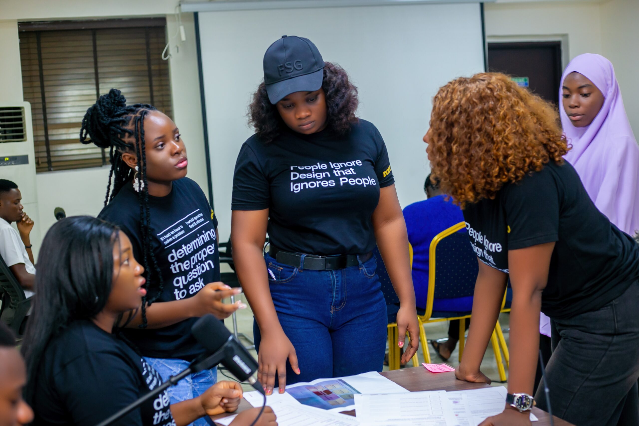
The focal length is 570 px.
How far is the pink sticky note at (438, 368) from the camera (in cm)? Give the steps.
Endpoints: (424, 367), (454, 368)
Physical size ≈ 7.8 cm
Size in the image = √((454 − 424)² + (368 − 367)²) = 30 px
Depth = focal length × physical size / size in the image = 570 × 7.8 / 30 = 148.2 cm
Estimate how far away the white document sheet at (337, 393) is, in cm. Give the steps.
Endpoints: (255, 406), (399, 385)
Physical size ≈ 34.6 cm
Size in the image = √((399 − 255)² + (406 − 385)²) = 146 px
Depth = focal length × physical size / size in the image = 570 × 34.6 / 146 = 135.1 cm
